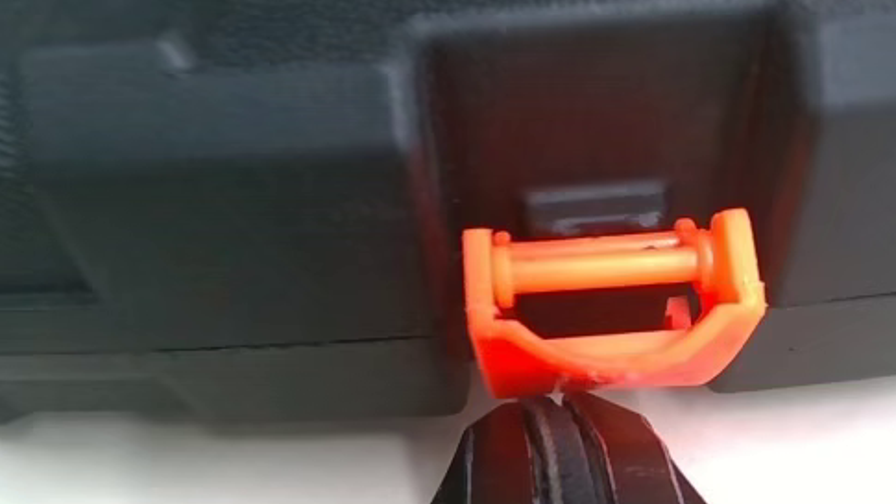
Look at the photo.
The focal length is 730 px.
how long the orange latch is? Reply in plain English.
The estimated length of the orange latch is 2.7cm.
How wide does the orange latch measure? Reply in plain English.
The orange latch measures 1.5cm across.
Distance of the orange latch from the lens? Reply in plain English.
The photo places the orange latch at a depth of 6.9cm.
